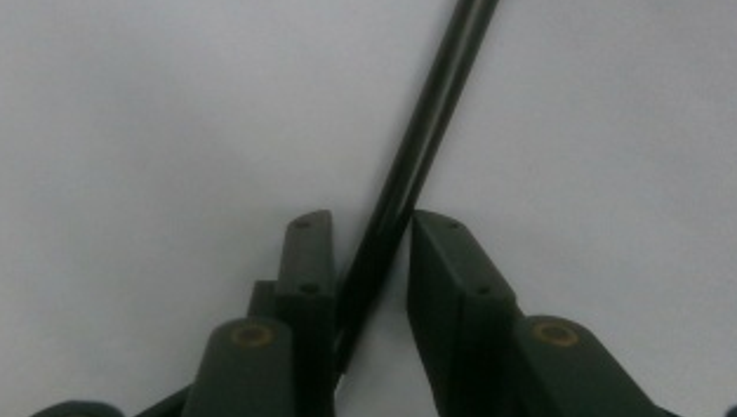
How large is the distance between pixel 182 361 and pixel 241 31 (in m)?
0.075

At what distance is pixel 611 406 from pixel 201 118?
0.090 meters

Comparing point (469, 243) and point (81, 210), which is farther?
point (81, 210)

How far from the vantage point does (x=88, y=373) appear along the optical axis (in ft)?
0.371

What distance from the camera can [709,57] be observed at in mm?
116

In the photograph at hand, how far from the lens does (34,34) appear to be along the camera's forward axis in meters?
0.103

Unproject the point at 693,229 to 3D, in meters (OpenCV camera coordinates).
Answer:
(0.073, 0.005, 0.121)

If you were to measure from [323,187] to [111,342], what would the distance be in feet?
0.200

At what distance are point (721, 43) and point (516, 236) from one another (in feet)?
0.194

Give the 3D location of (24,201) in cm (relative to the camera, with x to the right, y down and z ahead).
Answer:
(-7.6, -0.2, 10.7)

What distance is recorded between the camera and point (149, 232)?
11.0cm

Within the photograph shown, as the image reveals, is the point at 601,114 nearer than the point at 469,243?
No

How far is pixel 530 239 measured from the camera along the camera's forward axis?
0.387 feet

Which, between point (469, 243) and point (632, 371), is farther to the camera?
point (632, 371)

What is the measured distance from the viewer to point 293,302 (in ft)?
0.231

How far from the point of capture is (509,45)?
112 mm

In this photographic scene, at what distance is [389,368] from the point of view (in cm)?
11.9

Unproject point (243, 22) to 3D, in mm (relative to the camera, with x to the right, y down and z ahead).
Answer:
(-27, -39, 107)

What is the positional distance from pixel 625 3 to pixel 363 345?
93 mm

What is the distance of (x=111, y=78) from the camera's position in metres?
0.106

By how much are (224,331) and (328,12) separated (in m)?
0.071
